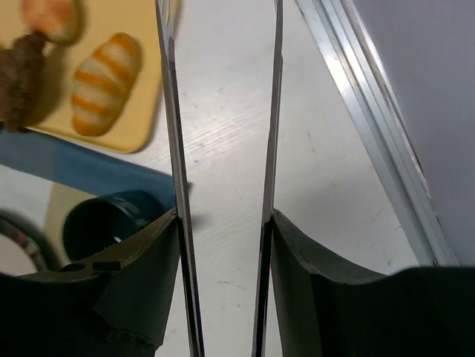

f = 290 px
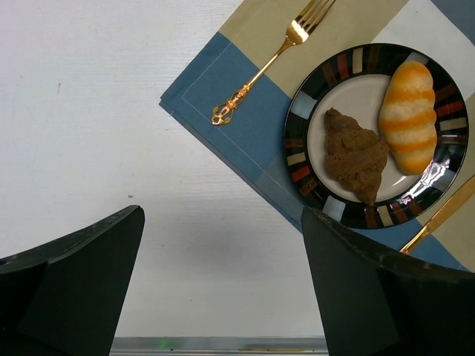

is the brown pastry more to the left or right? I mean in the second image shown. Right
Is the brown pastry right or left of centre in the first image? Left
